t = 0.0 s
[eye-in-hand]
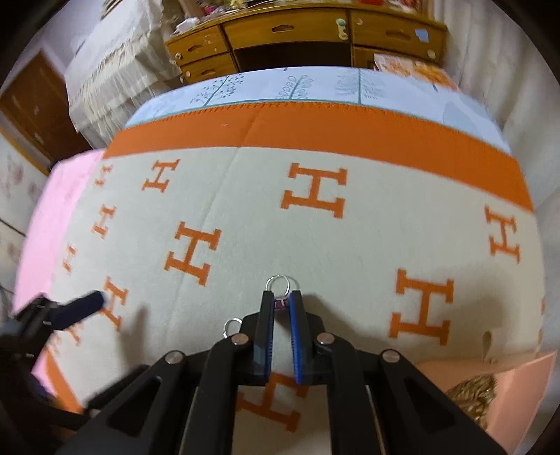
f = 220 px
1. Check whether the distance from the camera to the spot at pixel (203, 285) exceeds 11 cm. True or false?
True
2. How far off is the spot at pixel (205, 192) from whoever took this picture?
17.9 cm
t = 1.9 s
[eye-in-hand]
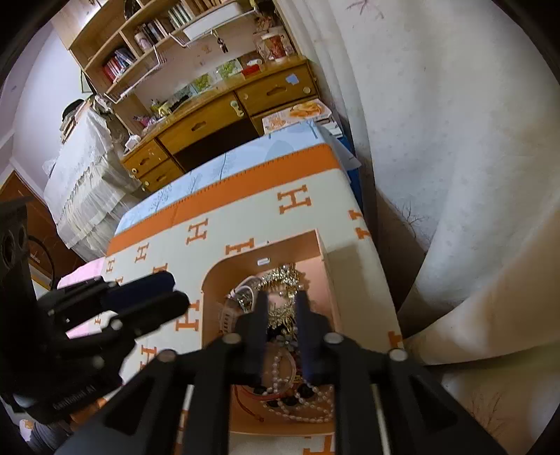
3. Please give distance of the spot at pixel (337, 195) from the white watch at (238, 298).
17.9 cm
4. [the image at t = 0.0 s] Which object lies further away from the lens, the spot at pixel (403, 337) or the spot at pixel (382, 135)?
The spot at pixel (382, 135)
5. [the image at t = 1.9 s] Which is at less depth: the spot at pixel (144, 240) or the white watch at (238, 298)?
The white watch at (238, 298)
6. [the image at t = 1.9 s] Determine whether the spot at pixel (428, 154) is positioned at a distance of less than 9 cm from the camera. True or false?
False
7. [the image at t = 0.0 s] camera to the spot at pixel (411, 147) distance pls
15.4 cm
